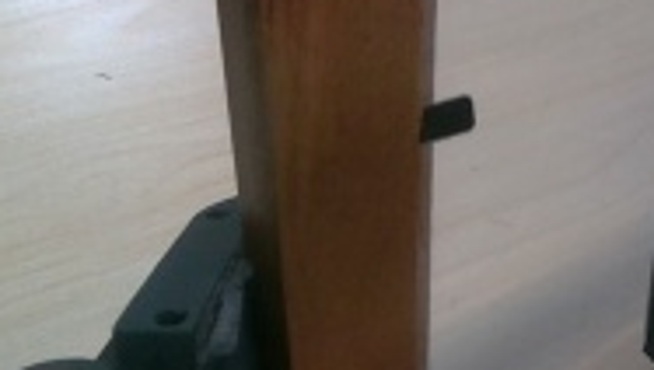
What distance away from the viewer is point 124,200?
229 mm

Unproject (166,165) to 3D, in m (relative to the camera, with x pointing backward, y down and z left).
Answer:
(-0.241, -0.006, 0.049)

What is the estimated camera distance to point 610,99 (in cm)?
9.7

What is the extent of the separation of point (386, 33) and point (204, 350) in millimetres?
33

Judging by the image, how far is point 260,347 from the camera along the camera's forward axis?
0.079 meters

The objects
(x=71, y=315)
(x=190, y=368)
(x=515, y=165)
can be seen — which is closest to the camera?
(x=190, y=368)

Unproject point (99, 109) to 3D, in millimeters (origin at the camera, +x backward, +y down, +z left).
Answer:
(-248, -24, 71)

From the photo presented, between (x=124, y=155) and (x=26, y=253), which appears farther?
(x=124, y=155)

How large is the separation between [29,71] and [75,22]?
2.8 centimetres

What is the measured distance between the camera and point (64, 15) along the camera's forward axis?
0.885 feet

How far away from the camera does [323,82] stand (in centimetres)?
6.5

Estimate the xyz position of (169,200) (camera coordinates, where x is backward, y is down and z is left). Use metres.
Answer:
(-0.233, 0.005, 0.047)

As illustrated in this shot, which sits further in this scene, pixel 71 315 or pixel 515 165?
pixel 71 315

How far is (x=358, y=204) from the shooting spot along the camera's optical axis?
0.071 metres

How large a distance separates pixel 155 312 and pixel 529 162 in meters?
0.047

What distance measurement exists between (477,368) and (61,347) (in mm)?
132

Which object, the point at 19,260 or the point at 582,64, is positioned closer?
the point at 582,64

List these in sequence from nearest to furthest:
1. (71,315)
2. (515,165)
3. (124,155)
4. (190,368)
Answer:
(190,368)
(515,165)
(71,315)
(124,155)

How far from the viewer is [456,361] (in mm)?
95

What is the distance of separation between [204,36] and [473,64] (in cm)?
21.4

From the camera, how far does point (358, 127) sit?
6.8 cm

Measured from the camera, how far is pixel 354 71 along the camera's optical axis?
6.6 cm
